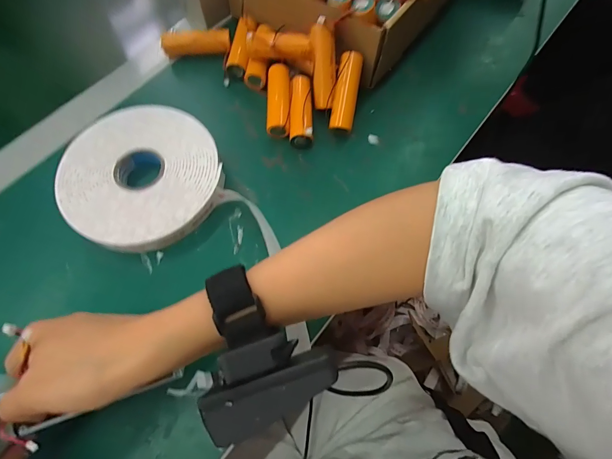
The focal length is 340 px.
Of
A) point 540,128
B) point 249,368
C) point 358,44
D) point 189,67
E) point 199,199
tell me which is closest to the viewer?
point 249,368

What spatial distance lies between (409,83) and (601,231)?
286mm

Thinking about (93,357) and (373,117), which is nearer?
(93,357)

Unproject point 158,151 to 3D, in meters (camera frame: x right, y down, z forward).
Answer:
(-0.131, -0.069, 0.303)

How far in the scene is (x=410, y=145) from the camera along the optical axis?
0.34 m

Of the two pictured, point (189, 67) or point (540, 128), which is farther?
point (540, 128)

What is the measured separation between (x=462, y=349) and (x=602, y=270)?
3.86 inches

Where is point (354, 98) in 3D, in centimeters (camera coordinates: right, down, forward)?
(4.6, -12.5, 32.5)

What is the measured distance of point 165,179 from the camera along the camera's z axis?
29.4 cm

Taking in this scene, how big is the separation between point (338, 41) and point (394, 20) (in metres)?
0.05

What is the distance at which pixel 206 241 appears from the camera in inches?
11.55

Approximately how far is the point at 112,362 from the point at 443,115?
355 millimetres

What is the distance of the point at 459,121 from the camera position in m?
0.35

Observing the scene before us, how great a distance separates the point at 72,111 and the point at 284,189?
0.24m

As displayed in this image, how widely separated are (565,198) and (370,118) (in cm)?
22.2

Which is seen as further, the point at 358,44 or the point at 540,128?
the point at 540,128

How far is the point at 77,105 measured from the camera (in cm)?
36.0

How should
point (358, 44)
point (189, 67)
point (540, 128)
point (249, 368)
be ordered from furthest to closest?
point (540, 128) > point (189, 67) > point (358, 44) > point (249, 368)

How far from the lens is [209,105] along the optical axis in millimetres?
351

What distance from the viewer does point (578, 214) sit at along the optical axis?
0.469ft

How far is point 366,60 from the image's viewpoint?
1.065 ft

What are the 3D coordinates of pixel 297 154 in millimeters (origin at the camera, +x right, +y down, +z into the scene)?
(-9, -72, 330)

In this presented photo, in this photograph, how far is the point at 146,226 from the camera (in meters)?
0.28
